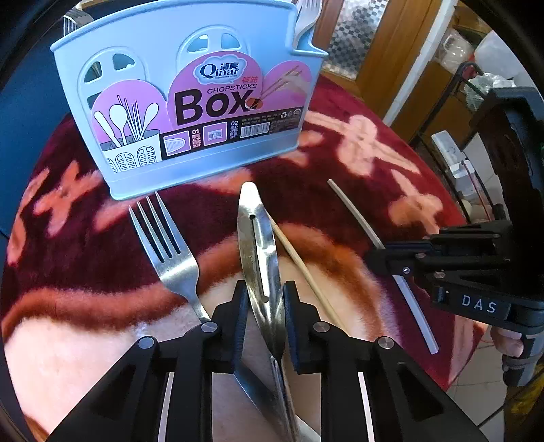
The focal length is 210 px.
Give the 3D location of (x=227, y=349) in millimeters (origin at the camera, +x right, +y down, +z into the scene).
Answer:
(-15, 44, 69)

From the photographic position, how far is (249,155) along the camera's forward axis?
0.172 meters

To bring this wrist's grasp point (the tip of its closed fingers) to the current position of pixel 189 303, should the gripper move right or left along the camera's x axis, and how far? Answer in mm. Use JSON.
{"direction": "left", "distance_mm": 44}

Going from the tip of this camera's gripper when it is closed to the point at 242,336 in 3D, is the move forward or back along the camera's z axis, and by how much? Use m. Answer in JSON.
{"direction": "back", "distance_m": 0.048}

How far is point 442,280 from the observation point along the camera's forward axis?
7.4 centimetres

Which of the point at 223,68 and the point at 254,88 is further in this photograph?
the point at 254,88

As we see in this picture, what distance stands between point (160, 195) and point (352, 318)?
162mm

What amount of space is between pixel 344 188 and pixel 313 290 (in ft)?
0.324

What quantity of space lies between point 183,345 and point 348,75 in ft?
5.354

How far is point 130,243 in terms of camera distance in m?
0.120

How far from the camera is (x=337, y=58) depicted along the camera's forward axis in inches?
38.89

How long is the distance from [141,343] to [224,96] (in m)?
0.140

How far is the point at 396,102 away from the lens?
1067mm

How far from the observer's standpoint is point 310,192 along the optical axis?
6.46 inches

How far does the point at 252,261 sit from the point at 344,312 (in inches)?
2.63

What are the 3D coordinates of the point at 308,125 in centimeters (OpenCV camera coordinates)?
(4.8, -12.8, 22.4)

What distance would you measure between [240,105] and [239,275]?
0.112m

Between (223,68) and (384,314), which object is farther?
(384,314)

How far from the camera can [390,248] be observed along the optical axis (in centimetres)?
13.4

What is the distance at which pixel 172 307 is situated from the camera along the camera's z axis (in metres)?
0.106

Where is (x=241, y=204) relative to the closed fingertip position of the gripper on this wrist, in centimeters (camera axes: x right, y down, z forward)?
(-1.7, -5.4, 0.9)

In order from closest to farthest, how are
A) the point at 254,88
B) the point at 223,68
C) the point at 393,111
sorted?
1. the point at 223,68
2. the point at 254,88
3. the point at 393,111

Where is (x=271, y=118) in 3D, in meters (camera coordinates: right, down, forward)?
(0.003, -0.091, 0.150)

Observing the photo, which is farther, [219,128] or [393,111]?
[393,111]

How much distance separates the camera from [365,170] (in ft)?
0.641

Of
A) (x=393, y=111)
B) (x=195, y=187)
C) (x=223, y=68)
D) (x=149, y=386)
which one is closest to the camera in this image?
(x=149, y=386)

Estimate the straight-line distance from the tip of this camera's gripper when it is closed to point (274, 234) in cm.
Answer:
3.5
